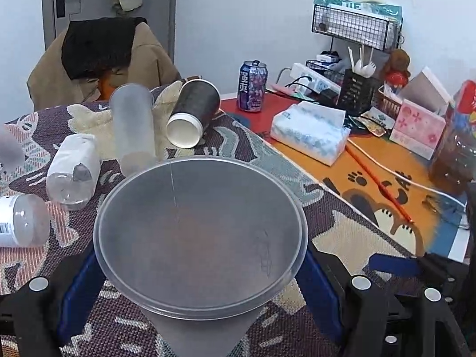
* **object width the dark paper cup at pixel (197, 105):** 6.7 centimeters
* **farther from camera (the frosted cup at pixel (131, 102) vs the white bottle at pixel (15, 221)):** The frosted cup
